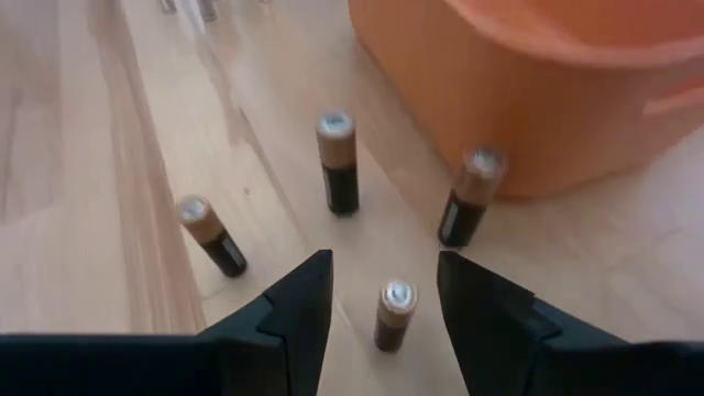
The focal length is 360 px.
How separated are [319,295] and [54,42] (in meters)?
0.30

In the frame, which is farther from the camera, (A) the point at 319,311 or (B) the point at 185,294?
(B) the point at 185,294

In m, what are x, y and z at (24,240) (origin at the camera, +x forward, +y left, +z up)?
(0.155, 0.145, -0.018)

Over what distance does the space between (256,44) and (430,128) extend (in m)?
0.14

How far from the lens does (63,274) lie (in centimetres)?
14.5

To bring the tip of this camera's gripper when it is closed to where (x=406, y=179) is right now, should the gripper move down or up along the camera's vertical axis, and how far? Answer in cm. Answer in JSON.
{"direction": "up", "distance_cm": 2.8}

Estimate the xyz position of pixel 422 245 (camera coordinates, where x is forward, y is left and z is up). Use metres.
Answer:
(0.145, -0.028, -0.019)

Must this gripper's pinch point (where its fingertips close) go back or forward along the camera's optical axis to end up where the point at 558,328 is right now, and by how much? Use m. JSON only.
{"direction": "back", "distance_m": 0.048}

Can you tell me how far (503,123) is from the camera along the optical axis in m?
0.11

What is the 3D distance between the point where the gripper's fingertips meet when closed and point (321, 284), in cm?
3.2

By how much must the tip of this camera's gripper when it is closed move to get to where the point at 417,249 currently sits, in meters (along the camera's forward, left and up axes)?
(0.035, -0.015, -0.001)

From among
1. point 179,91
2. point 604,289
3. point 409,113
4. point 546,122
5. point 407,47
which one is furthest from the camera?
point 179,91

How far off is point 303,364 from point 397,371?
0.199ft

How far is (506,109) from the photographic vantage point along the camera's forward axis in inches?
4.29

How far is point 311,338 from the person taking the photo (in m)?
0.07

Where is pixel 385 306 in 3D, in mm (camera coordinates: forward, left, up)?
(91, -8, -27)

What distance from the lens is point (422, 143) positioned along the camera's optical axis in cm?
17.8

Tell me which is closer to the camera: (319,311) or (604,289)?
(319,311)

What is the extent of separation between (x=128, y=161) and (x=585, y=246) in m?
0.21

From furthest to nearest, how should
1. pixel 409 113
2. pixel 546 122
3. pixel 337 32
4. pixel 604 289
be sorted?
pixel 337 32, pixel 409 113, pixel 604 289, pixel 546 122

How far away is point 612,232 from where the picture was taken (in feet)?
0.47

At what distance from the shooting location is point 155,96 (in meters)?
0.21

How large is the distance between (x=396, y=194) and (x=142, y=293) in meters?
0.11

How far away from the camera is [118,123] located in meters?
0.20

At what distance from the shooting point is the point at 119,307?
136mm

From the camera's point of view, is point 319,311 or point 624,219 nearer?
point 319,311
